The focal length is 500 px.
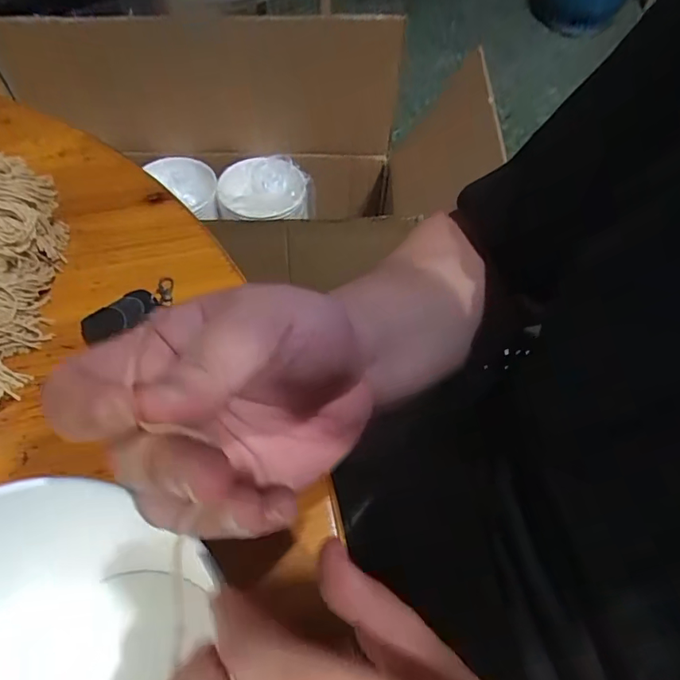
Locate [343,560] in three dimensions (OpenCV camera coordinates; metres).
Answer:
(0.001, 0.087, 0.184)

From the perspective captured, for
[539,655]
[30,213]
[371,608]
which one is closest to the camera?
[371,608]

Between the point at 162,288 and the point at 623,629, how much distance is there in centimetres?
39.9

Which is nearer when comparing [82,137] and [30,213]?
[30,213]

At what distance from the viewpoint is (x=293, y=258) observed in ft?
1.966

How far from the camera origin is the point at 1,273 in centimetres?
40.3

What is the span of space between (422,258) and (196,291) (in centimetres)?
20.2

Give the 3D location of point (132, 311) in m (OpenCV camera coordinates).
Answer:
(-0.167, -0.019, 0.402)

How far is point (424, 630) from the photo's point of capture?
0.169 meters

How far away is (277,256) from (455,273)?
31.6cm

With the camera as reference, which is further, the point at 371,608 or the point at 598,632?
the point at 598,632

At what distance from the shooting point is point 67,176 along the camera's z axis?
1.670 feet

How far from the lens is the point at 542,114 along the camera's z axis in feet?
7.508

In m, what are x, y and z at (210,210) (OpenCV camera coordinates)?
(-0.237, -0.224, 0.944)

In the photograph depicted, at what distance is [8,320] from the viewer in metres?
0.388

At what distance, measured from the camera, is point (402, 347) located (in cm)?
26.9

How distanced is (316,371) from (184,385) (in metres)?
0.055

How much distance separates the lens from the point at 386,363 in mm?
254

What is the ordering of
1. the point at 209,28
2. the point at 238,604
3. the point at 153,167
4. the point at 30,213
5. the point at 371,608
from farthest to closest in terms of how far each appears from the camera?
the point at 153,167, the point at 209,28, the point at 30,213, the point at 371,608, the point at 238,604

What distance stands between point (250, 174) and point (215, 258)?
59.6 centimetres

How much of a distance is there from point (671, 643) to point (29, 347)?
45.8cm

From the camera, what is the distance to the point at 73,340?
0.403 meters
